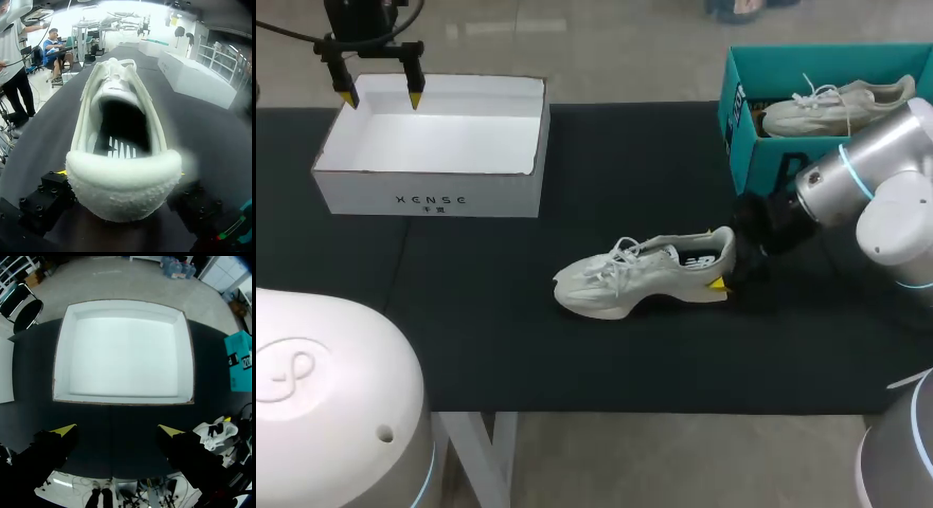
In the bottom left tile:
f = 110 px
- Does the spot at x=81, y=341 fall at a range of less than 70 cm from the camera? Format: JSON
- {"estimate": true}
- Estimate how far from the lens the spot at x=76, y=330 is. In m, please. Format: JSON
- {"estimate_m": 0.343}
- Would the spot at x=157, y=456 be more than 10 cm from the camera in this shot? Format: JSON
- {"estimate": true}
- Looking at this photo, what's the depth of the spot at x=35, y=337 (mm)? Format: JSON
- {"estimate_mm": 332}
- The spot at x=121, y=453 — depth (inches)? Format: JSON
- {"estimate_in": 13.4}
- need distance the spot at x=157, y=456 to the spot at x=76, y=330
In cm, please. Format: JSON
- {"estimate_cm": 56.8}
